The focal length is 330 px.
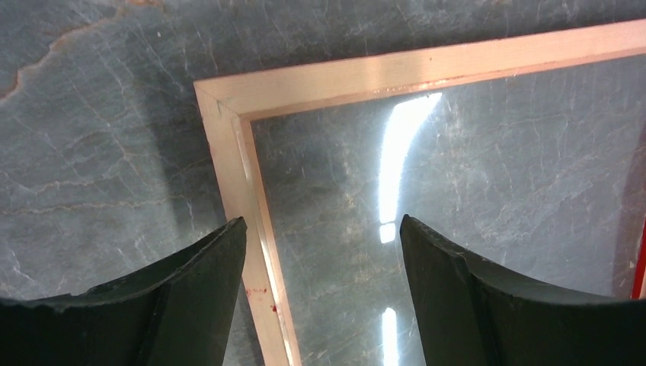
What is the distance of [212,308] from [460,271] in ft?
0.247

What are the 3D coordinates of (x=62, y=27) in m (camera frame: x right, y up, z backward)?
(-0.105, 0.062, -0.129)

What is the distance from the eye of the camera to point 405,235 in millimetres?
143

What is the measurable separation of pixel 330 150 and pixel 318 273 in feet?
0.241

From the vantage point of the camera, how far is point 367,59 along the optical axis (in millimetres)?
149

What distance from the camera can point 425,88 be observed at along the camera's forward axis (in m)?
0.180

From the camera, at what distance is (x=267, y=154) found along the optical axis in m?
0.166

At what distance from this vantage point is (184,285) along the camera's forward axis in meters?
0.084

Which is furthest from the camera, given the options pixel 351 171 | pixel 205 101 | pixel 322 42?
pixel 351 171

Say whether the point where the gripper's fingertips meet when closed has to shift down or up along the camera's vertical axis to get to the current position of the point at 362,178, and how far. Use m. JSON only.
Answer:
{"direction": "up", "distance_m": 0.022}

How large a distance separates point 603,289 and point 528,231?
0.117 m

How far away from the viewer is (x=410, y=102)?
0.180m

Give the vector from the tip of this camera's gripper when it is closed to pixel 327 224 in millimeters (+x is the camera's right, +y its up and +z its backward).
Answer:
(1, -4, -38)

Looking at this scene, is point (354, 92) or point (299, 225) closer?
point (354, 92)

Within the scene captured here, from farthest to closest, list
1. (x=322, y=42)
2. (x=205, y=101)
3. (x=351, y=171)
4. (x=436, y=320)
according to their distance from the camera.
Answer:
(x=351, y=171) > (x=322, y=42) > (x=205, y=101) > (x=436, y=320)

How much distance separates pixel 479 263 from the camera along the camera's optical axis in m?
0.092

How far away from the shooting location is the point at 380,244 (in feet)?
0.659

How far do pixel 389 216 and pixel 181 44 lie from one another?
0.139m

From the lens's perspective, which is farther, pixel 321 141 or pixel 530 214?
pixel 530 214

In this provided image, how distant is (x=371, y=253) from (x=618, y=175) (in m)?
0.201

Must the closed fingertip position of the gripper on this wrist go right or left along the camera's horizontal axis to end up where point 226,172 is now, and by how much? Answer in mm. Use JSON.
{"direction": "left", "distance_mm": 43}

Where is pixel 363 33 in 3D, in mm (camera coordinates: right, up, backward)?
(17, 74, -162)

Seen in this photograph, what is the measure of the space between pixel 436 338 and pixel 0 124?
0.185m

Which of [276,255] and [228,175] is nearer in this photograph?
[228,175]

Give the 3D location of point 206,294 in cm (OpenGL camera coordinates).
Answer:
(-3.7, -3.3, -10.0)

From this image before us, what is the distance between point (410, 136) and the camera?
0.609 ft

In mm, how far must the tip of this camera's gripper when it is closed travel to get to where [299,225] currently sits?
36
